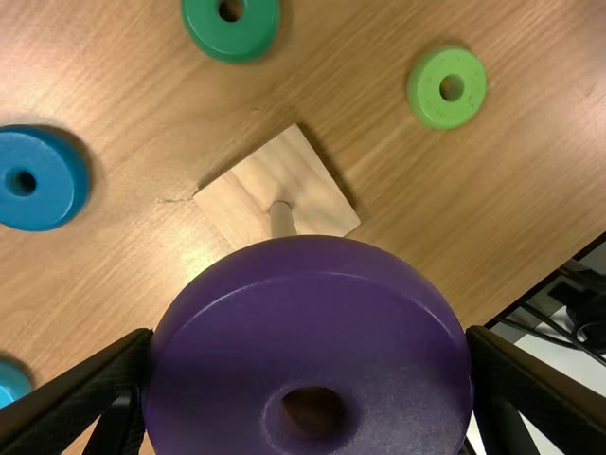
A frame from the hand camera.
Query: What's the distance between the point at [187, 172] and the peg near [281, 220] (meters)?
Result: 0.088m
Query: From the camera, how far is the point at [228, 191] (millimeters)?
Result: 247mm
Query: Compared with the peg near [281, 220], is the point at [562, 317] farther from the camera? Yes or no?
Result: yes
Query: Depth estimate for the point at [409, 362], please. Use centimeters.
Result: 7.6cm
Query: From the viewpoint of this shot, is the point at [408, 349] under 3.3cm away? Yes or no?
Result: no
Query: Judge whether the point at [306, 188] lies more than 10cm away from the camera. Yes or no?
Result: yes
